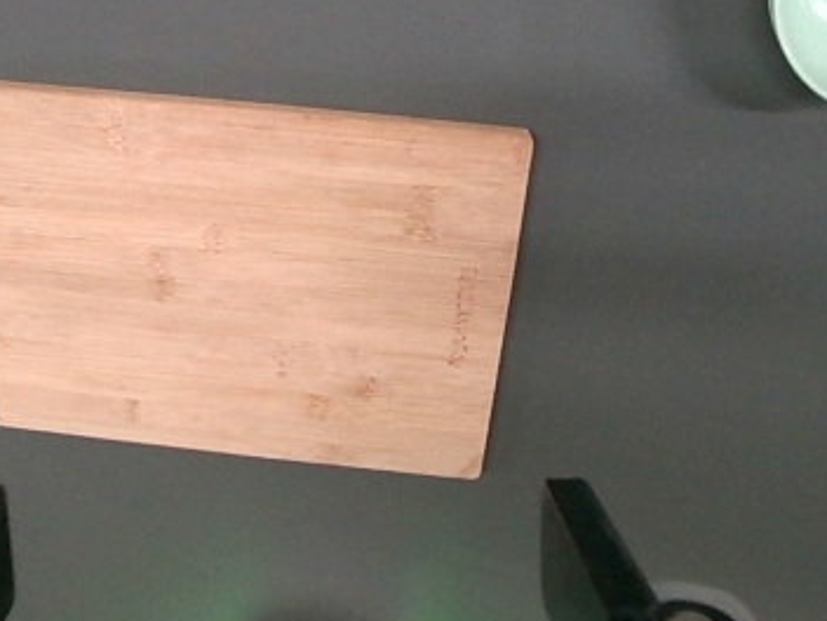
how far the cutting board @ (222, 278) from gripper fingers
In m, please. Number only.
0.405

